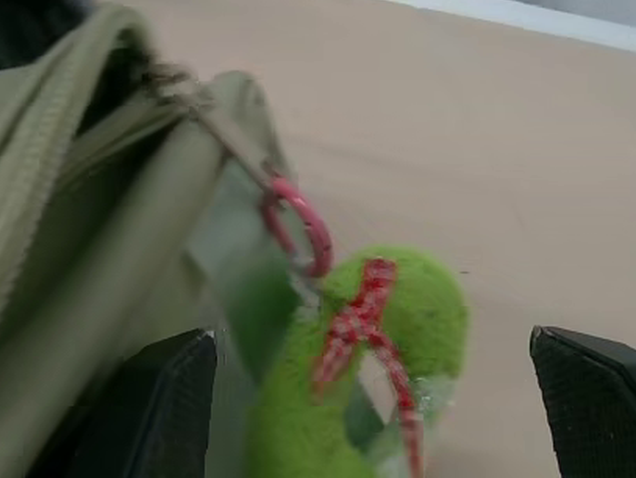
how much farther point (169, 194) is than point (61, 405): 3.3 cm
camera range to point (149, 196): 9.9 cm
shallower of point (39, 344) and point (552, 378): Point (39, 344)
